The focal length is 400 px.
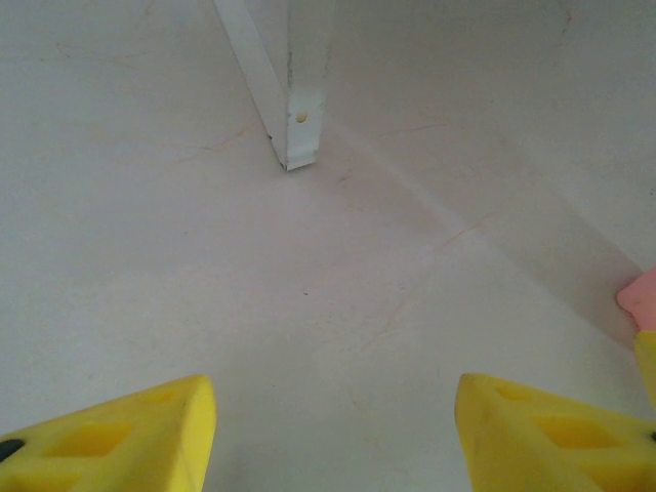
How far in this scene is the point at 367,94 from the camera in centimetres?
16.5

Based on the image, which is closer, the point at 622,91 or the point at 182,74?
the point at 182,74

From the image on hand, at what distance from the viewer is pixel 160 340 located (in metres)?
0.13

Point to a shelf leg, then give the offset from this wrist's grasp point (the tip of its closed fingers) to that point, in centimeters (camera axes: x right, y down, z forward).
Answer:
(297, 113), offset (-1.0, -7.2, 2.1)

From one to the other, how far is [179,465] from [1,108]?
143 mm

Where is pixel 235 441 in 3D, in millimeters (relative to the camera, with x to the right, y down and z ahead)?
(-29, 61, 124)

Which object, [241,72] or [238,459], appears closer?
[238,459]

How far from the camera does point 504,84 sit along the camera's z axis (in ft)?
0.58

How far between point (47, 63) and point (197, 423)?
0.15 metres

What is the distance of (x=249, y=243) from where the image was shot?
0.464ft

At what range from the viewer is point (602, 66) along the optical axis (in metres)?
0.19

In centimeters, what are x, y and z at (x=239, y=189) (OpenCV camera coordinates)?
(-3.2, -2.0, 14.6)

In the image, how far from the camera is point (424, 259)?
149 mm

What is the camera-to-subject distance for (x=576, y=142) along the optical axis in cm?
17.3

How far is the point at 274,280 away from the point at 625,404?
13.4 cm

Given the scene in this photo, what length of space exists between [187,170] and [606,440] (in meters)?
0.14

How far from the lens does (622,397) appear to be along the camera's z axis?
0.475ft
